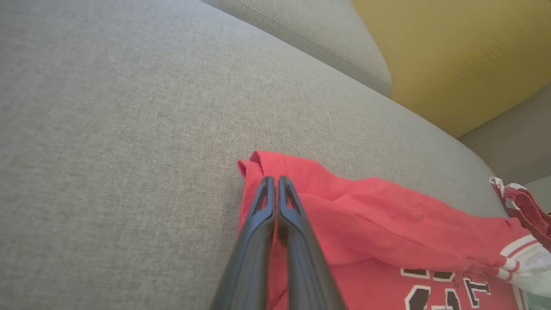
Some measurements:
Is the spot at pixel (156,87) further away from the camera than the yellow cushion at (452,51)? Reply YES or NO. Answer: NO.
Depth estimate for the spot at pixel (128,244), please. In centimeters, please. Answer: The spot at pixel (128,244) sits about 9.7 centimeters away.
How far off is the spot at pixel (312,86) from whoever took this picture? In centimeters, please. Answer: Somewhere near 24.9 centimeters.
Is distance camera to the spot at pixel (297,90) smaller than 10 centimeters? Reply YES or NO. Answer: NO.
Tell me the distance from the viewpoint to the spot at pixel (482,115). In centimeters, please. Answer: I'd estimate 61.8 centimeters.
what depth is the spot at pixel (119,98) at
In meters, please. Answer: That's 0.129 meters.
